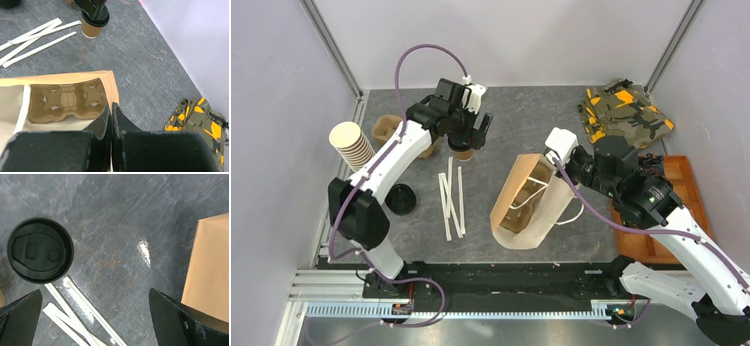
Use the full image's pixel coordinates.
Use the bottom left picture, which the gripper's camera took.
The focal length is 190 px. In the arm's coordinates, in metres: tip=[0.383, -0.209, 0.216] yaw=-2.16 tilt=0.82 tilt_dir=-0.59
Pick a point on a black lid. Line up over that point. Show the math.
Black lid: at (40, 250)
Where the gripper would land: (95, 273)
Gap right in the picture ≈ -0.070 m
Gap up in the picture ≈ 0.038 m
Picture right, in the arm's axes = (cos(yaw), sin(yaw)) = (cos(-2.16), sin(-2.16)) = (-0.556, -0.831)
Picture up, in the arm's axes = (-sin(yaw), cos(yaw)) = (0.831, -0.556)
Move = gap right * picture right + gap up * picture up = -0.070 * (-0.556, -0.831) + 0.038 * (0.831, -0.556) = (0.070, 0.037) m
Target = tip + move = (0.383, -0.209) + (0.070, 0.037) = (0.453, -0.172) m
Length of the move = sqrt(0.070^2 + 0.037^2) = 0.079 m
Lined up to begin with (within 0.02 m)? 0.079 >= 0.02, so no
